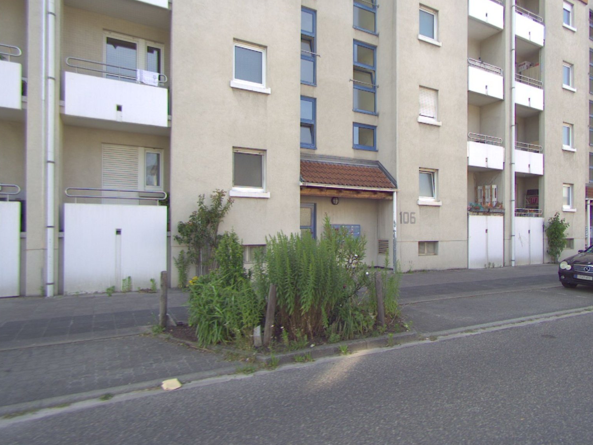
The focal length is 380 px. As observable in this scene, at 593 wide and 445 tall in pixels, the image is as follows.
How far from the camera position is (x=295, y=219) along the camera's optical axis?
1092 cm

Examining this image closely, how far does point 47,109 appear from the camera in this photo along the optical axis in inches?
325

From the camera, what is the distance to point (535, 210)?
54.0 feet

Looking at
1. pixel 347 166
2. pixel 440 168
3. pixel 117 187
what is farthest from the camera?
pixel 440 168

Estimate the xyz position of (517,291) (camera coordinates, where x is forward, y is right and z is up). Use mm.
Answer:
(9145, 5456, -1624)

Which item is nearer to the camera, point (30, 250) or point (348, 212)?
point (30, 250)

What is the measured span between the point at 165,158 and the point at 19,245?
3.86 meters

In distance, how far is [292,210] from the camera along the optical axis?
10.9 m

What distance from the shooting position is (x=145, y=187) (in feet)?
34.2

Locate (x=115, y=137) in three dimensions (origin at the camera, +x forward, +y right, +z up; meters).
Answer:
(10.01, -4.59, 2.09)

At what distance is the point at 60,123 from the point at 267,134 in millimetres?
4885

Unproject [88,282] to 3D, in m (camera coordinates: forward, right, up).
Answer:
(8.60, -4.53, -1.26)

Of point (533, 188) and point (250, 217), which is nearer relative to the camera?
point (250, 217)

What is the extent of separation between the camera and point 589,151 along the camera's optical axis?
20559mm

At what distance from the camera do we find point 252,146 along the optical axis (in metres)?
10.4

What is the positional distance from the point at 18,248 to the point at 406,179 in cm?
1071

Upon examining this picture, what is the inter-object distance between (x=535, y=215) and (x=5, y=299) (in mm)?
18491

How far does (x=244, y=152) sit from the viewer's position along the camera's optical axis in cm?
1038

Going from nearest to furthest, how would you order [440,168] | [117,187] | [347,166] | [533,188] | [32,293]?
[32,293]
[117,187]
[347,166]
[440,168]
[533,188]

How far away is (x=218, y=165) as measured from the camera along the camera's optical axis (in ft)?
32.7

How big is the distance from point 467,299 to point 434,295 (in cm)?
69

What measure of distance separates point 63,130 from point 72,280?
11.6ft

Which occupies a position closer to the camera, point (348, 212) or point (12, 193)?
point (12, 193)
